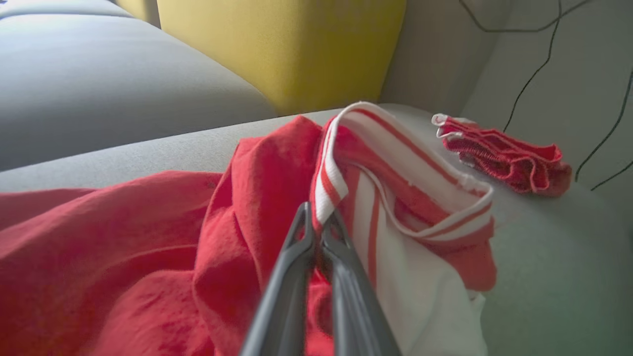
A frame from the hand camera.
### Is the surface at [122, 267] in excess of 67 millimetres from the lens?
Yes.

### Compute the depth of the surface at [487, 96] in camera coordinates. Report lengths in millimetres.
716

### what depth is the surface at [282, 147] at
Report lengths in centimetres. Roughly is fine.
13

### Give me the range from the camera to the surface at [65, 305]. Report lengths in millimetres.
113

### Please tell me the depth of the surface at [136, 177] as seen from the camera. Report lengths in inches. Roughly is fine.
9

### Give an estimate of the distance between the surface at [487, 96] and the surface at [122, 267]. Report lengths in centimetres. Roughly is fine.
90

